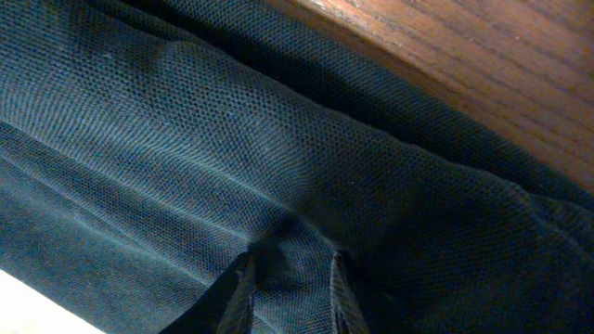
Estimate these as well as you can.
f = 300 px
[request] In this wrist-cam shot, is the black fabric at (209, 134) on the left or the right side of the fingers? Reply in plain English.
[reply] Left, that's it.
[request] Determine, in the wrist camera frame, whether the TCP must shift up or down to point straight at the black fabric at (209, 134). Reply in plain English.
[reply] Shift up.
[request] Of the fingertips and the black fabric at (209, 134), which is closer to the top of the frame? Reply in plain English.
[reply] The black fabric at (209, 134) is nearer the top of the frame than the fingertips.
